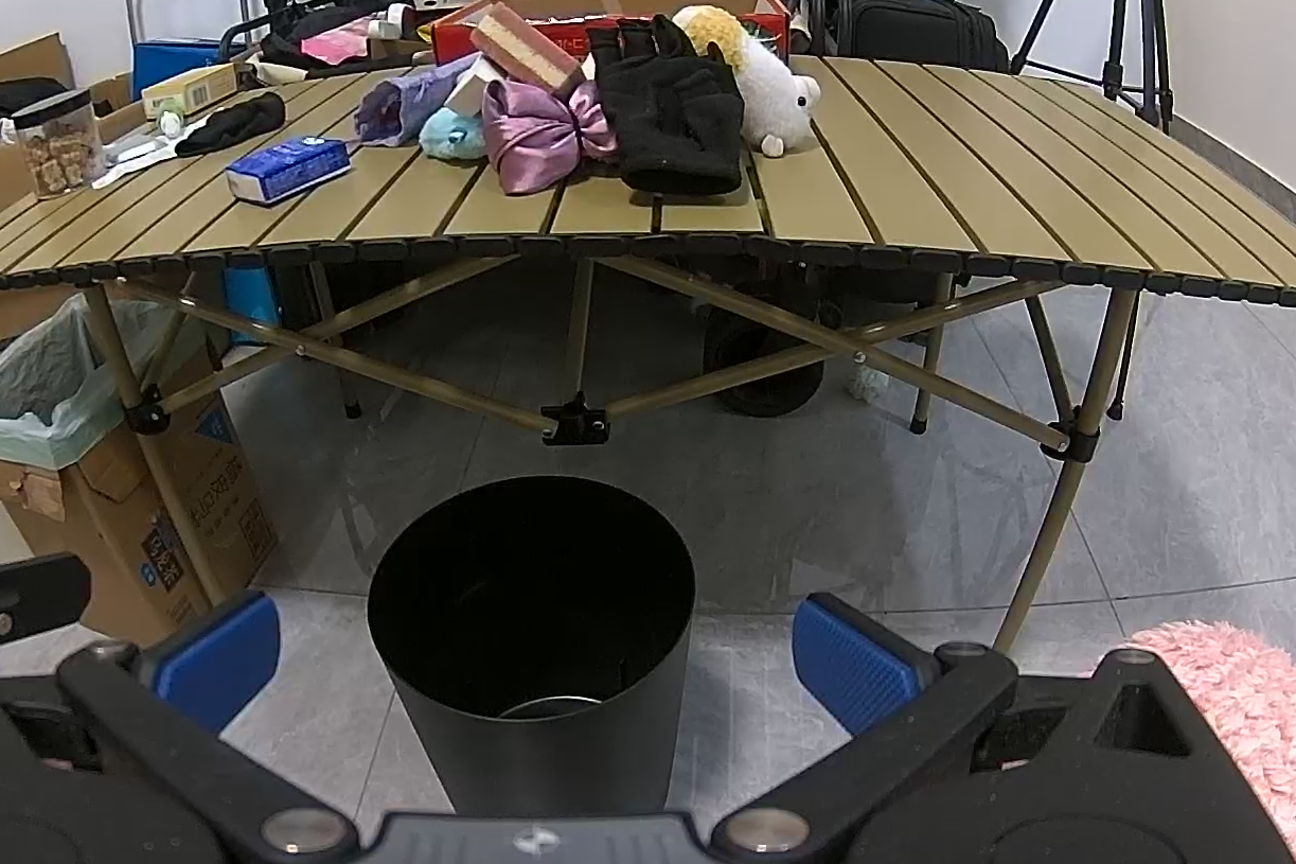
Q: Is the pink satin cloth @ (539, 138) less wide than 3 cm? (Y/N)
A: N
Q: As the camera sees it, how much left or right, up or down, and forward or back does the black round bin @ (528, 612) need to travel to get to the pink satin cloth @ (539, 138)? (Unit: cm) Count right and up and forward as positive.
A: 1.0, 33.9, -20.7
